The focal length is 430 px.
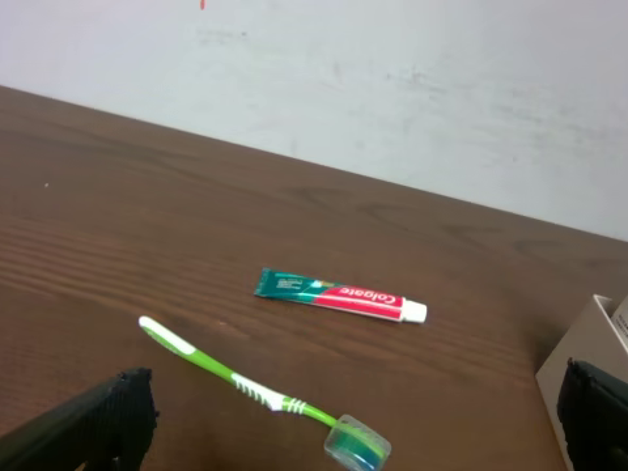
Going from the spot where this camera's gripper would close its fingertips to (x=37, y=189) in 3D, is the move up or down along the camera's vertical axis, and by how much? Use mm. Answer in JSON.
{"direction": "up", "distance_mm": 79}

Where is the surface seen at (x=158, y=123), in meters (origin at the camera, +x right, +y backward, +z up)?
(-0.219, -0.622, 0.159)

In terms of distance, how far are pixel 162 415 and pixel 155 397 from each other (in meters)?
0.014

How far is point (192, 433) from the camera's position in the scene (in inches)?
10.02

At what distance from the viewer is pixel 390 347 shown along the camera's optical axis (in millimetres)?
343

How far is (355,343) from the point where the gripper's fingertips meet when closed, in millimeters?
252

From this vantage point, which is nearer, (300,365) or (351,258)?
(300,365)

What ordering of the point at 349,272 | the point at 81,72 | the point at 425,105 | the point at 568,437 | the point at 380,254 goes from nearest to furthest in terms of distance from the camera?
1. the point at 568,437
2. the point at 349,272
3. the point at 380,254
4. the point at 425,105
5. the point at 81,72

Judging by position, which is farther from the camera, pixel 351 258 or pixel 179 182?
pixel 179 182

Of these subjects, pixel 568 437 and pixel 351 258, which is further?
pixel 351 258

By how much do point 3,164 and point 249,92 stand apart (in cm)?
28.7

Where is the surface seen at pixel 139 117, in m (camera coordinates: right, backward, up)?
(-0.245, -0.620, 0.167)

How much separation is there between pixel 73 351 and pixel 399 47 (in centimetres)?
47.1

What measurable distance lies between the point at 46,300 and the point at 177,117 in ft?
1.185

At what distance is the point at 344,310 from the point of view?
365mm

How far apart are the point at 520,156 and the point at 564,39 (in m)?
0.153

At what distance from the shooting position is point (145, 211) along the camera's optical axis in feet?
1.435

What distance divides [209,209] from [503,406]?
0.335 metres

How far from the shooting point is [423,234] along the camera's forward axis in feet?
1.671

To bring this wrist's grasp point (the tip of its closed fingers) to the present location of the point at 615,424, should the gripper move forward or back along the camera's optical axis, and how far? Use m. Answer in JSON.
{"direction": "back", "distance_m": 0.024}

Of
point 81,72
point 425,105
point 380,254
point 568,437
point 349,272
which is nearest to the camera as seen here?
point 568,437

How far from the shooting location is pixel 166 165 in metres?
0.525

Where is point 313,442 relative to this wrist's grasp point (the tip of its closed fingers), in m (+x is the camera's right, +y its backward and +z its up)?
(-0.007, -0.167, -0.094)

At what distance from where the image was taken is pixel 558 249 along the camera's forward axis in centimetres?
54.9

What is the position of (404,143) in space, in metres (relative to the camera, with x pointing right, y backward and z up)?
(0.128, -0.586, 0.129)

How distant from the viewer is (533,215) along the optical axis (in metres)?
0.616

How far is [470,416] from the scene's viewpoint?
299 mm
